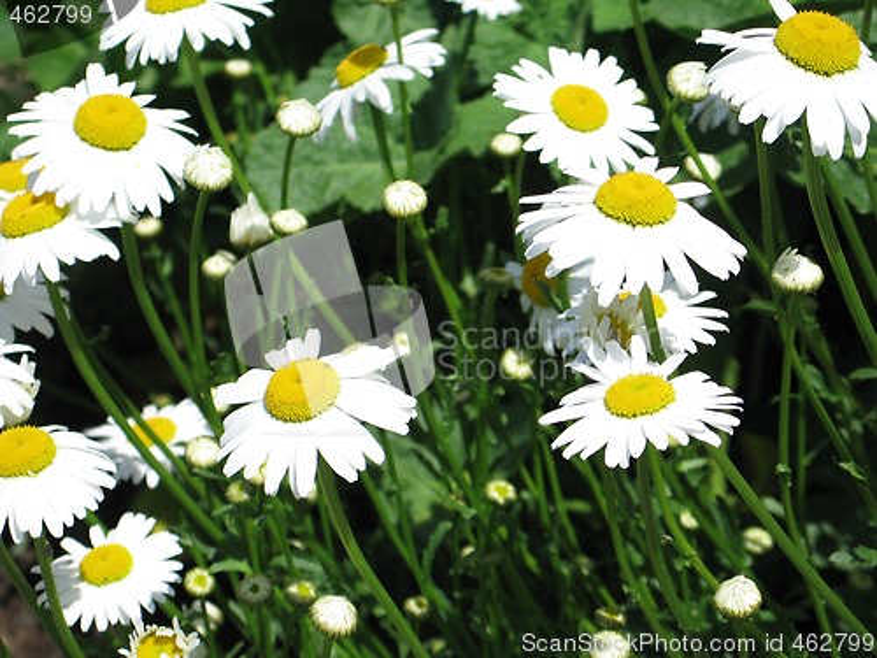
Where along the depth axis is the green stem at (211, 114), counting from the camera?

Approx. 55.3 cm

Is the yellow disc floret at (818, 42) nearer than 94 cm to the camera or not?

Yes

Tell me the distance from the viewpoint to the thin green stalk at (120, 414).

Approx. 52.1 cm

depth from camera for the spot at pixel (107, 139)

Approx. 52.0 cm

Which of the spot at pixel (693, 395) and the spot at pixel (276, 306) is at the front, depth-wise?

The spot at pixel (693, 395)

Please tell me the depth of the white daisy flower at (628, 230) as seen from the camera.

Approx. 45.9 cm

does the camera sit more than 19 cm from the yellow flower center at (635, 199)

Yes

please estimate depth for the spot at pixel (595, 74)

Approx. 54.5 cm

